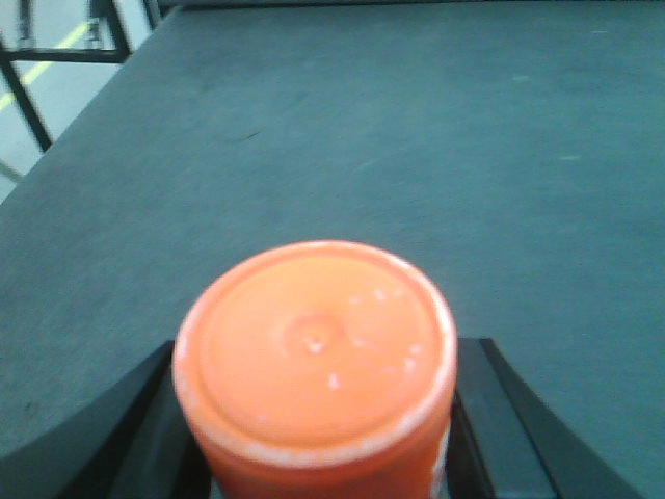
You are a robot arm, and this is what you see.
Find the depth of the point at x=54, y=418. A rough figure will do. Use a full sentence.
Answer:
Relative to the camera, the point at x=54, y=418 sits at a depth of 286mm.
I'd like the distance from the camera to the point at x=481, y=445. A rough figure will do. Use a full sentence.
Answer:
The point at x=481, y=445 lies at roughly 79mm from the camera.
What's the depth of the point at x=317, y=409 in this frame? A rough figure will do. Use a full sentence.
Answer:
The range from the camera to the point at x=317, y=409 is 79mm.
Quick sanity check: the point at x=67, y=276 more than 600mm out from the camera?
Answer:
No.
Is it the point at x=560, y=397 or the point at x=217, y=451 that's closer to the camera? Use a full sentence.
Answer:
Of the point at x=560, y=397 and the point at x=217, y=451, the one in front from the camera's view is the point at x=217, y=451.
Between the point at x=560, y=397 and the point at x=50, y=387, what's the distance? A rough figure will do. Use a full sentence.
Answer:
As the crow flies, the point at x=560, y=397 to the point at x=50, y=387 is 279mm.
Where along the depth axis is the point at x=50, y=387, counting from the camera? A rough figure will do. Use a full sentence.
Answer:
Measured from the camera, the point at x=50, y=387 is 294mm away.
